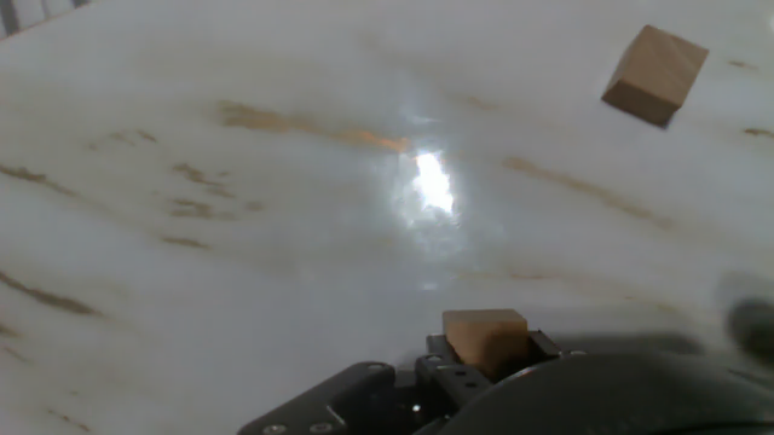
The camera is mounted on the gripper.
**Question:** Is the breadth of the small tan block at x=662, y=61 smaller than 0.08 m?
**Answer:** yes

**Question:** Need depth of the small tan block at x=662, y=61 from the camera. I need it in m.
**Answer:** From the lens, the small tan block at x=662, y=61 is about 0.239 m away.

